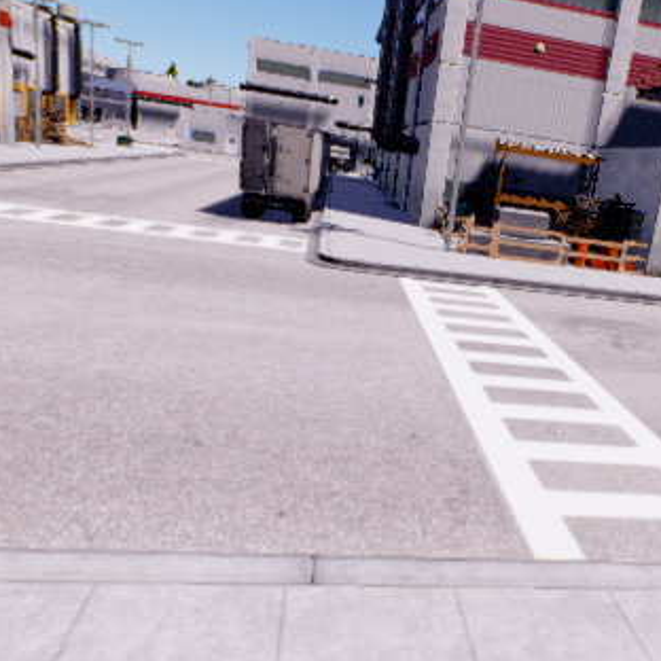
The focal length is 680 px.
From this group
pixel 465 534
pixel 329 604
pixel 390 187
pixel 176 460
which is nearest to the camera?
pixel 329 604

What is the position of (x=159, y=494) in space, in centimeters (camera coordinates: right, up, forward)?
(-157, -160, 700)

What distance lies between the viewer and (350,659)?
4.47 metres

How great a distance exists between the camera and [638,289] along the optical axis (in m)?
21.3

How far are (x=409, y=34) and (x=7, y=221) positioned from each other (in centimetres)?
2227

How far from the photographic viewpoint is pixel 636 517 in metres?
6.95

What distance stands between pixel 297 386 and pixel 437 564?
5.06 m

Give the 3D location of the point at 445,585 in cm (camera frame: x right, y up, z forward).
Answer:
(93, -202, 525)

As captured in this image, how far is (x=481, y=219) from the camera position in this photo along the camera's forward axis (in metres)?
32.4

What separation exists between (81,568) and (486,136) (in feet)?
97.5

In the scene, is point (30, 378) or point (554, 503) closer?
point (554, 503)

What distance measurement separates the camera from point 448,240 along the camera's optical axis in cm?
2466

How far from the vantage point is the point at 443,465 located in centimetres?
798

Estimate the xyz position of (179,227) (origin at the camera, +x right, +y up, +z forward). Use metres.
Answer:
(-4.88, 3.48, 24.71)

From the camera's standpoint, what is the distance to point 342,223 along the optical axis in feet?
97.7

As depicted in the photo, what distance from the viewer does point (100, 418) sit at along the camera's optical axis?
8.69m

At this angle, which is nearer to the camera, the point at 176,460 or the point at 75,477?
the point at 75,477

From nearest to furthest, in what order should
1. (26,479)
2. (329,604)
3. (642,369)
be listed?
(329,604), (26,479), (642,369)

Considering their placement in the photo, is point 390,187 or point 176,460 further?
point 390,187

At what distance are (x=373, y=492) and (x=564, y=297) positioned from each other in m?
14.5

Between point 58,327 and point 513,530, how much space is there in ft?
27.9

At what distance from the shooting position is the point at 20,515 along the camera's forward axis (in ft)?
21.5

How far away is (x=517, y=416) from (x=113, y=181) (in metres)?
33.0
